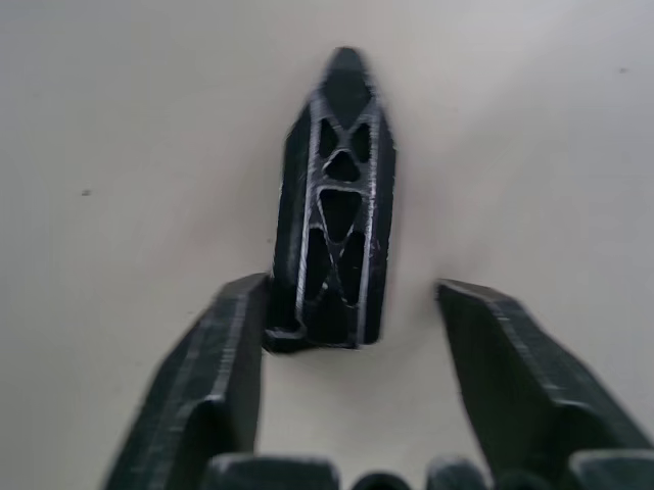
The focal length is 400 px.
lens-to-point at [298, 141] distance - 0.091 m
estimated depth of the point at [293, 259] - 0.090 m
distance from the point at [445, 101] to the point at [293, 259] - 0.058 m
Euclidean the point at [413, 226]–the point at [224, 240] - 0.051 m
range to the point at [413, 226] - 0.107 m
